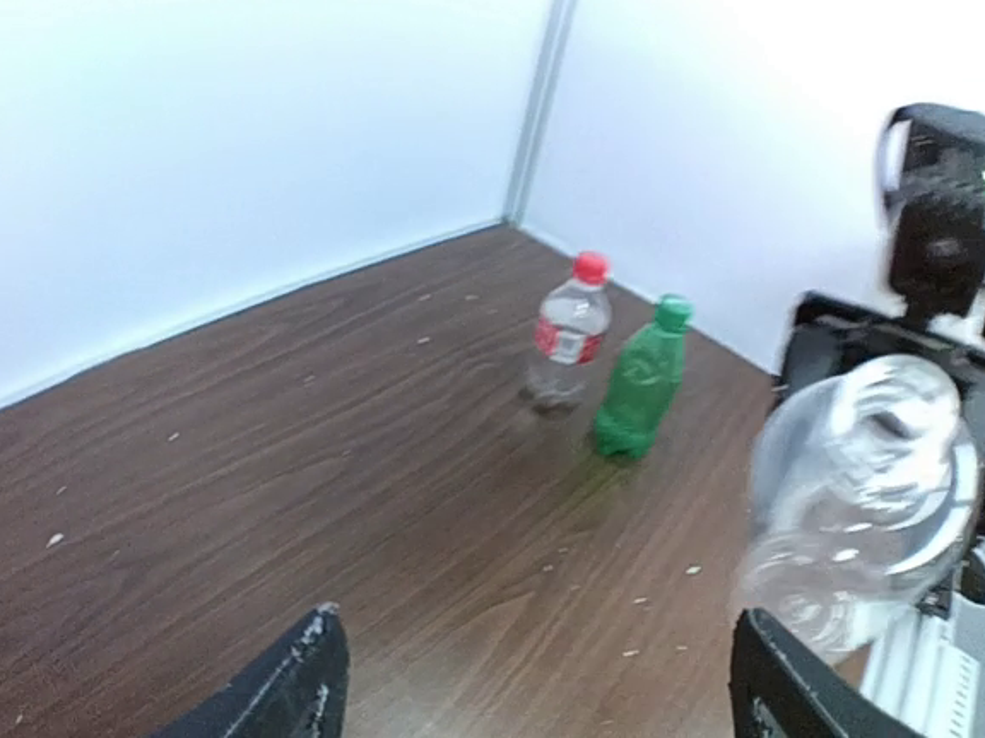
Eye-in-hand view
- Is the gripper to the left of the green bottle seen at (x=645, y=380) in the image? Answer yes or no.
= Yes
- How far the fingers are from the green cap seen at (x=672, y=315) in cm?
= 38.7
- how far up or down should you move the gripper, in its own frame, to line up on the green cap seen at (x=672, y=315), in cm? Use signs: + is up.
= -7.8
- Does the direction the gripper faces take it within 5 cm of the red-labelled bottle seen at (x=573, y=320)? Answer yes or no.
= No
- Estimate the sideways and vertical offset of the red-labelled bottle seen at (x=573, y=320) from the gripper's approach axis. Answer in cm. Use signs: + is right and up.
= [3.1, -10.2]
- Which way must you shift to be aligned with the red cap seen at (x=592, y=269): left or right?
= right
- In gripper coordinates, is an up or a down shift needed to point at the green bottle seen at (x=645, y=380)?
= down
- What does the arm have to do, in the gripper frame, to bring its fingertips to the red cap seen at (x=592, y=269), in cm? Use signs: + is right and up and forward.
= [4.6, -5.4, 41.0]
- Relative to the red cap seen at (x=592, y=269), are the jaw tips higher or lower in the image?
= Lower
